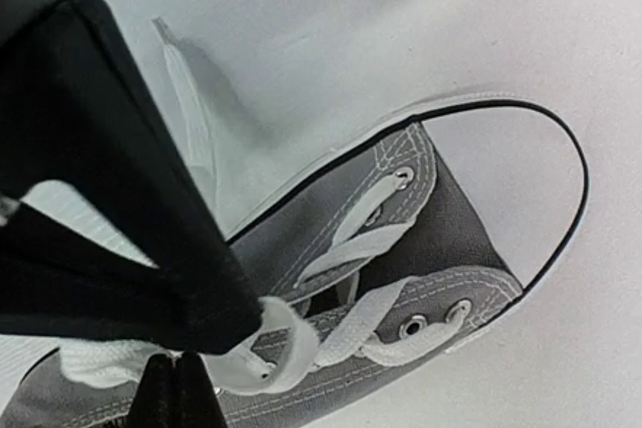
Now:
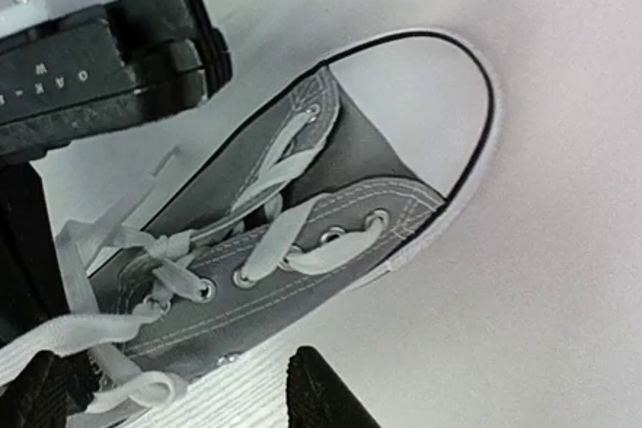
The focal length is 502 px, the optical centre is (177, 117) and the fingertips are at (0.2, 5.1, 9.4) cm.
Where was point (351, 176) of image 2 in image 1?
[442, 260]
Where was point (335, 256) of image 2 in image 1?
[415, 349]
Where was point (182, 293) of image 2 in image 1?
[239, 376]
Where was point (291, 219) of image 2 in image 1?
[376, 302]
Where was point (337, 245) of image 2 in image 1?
[419, 336]
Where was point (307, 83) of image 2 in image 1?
[397, 140]
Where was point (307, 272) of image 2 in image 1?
[382, 363]
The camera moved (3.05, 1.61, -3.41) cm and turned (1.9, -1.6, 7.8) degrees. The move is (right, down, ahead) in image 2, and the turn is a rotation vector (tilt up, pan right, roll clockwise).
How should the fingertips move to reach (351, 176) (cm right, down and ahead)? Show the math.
In image 1: (442, 260)
Lens distortion: too large to triangulate
Estimated depth ≈ 16.8 cm
Right of the camera ≈ 6.1 cm
Down from the camera ≈ 2.1 cm
From the fingertips = (right, down, depth) - fingertips = (6.1, 2.1, 16.8) - (0.2, 5.1, 9.4) = (5.9, -3.0, 7.4) cm
Would closing now pinch that exact spot? no
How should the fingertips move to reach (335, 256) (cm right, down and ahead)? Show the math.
In image 1: (415, 349)
Lens distortion: too large to triangulate
Estimated depth ≈ 15.6 cm
Right of the camera ≈ 5.2 cm
Down from the camera ≈ 4.6 cm
From the fingertips = (right, down, depth) - fingertips = (5.2, 4.6, 15.6) - (0.2, 5.1, 9.4) = (5.0, -0.5, 6.2) cm
Would closing now pinch that exact spot? no
